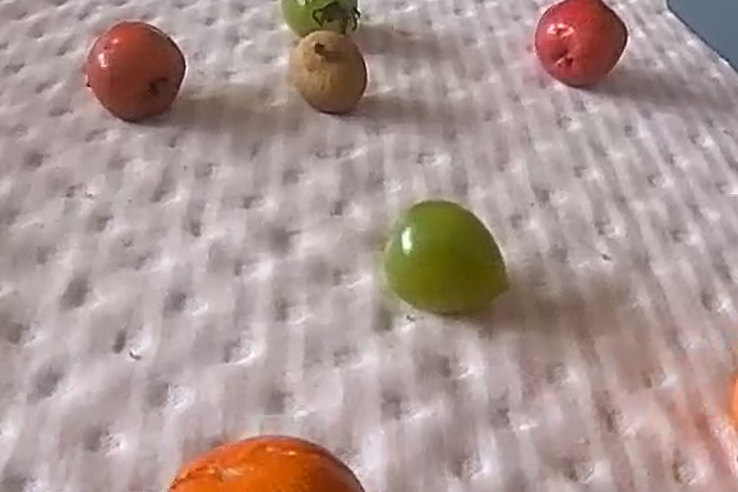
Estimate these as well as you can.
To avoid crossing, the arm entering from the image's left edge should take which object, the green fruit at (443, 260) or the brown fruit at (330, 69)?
the brown fruit
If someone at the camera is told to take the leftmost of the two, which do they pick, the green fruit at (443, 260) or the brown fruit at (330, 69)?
the brown fruit
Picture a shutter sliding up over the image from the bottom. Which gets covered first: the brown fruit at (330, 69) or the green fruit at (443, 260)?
the green fruit
